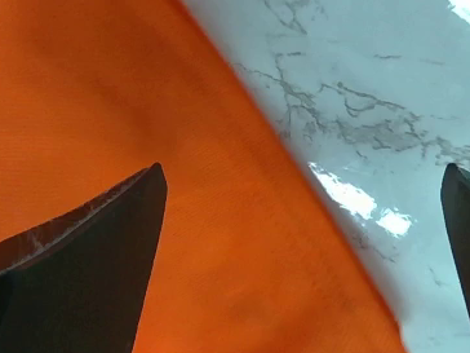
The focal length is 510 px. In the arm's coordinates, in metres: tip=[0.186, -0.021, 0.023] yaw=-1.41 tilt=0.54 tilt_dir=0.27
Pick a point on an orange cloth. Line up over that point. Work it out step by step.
Orange cloth: at (57, 73)
Spot straight below the gripper: (306, 153)
Offset right in the picture ~ -0.077 m
Offset up in the picture ~ 0.029 m
Picture right, in the arm's axes = (cos(yaw), sin(yaw)) = (cos(-1.41), sin(-1.41)) = (0.160, -0.987)
Picture up, in the arm's axes = (-sin(yaw), cos(yaw)) = (0.987, 0.160)
Move = offset right * picture right + offset up * picture up = -0.077 * (0.160, -0.987) + 0.029 * (0.987, 0.160) = (0.016, 0.081) m
Target = tip + move = (0.186, -0.021) + (0.016, 0.081) = (0.202, 0.060) m
Distance to move = sqrt(0.016**2 + 0.081**2) = 0.083 m
Lined up already (within 0.02 m)? 0.083 >= 0.02, so no
